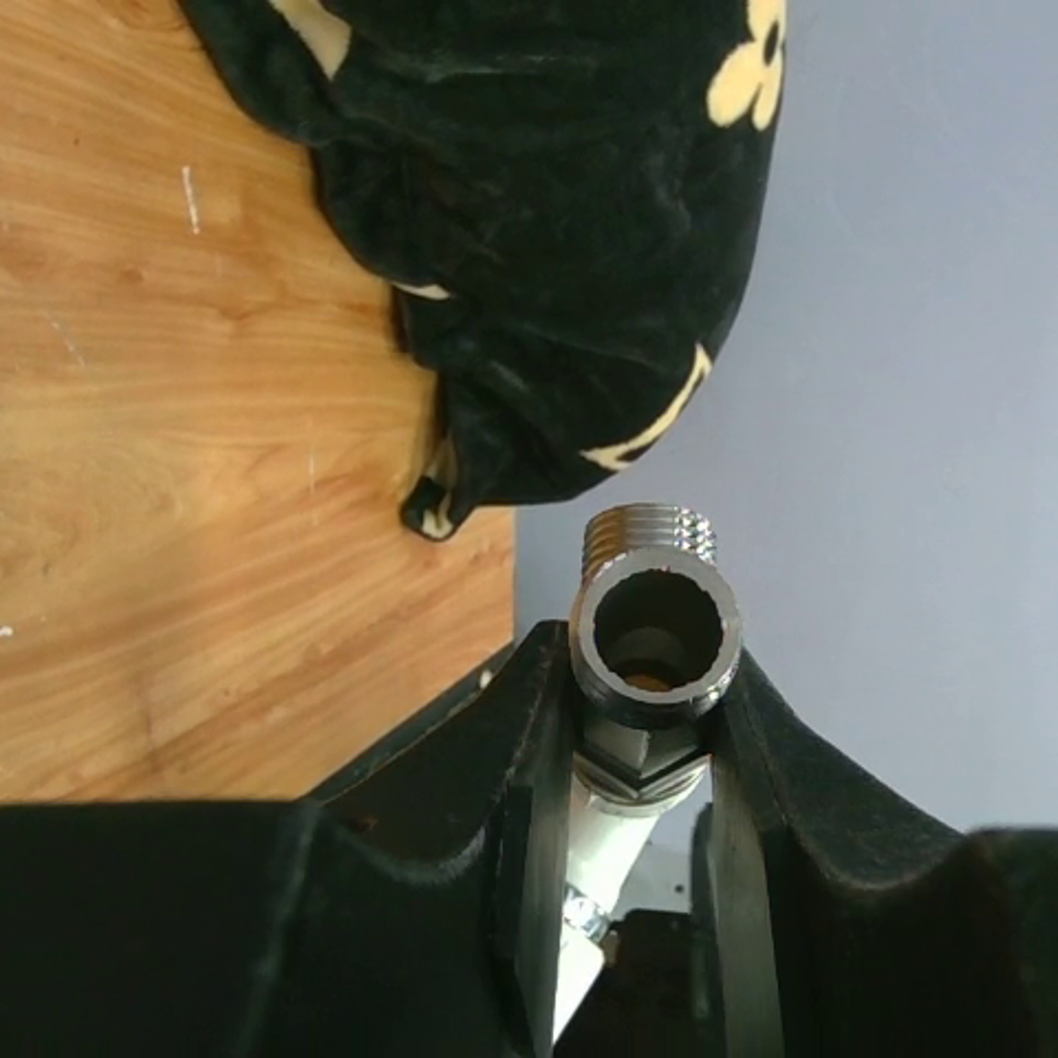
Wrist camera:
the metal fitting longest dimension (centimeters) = 4.5
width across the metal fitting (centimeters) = 2.1
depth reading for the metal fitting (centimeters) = 13.2
